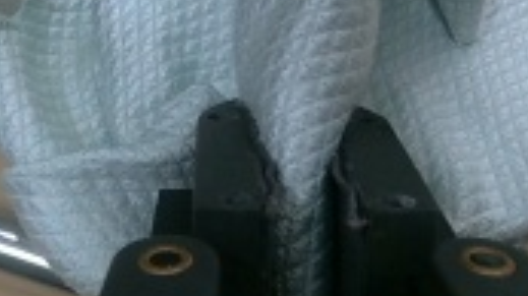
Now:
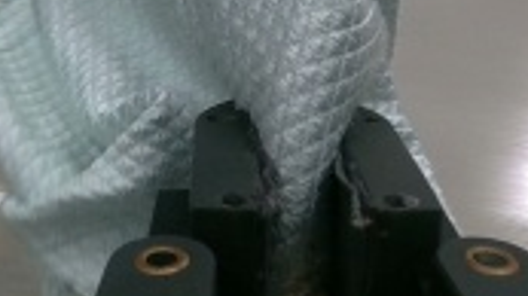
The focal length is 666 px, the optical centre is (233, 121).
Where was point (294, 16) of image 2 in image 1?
moved
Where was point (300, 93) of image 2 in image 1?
moved
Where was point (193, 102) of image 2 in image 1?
moved
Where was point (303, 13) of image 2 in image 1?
moved
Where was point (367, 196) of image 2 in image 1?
on the gripper
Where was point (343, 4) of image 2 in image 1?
moved
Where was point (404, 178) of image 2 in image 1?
on the gripper
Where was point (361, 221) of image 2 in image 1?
on the gripper
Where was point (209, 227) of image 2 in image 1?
on the gripper
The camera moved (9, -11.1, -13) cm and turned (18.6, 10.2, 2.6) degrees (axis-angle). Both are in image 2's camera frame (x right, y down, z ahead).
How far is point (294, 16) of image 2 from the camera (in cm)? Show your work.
In image 1: it moved, so can't triangulate
Depth by eye ≈ 8.7 cm
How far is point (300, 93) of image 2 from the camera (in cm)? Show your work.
In image 1: it moved, so can't triangulate
Depth by eye ≈ 8.7 cm
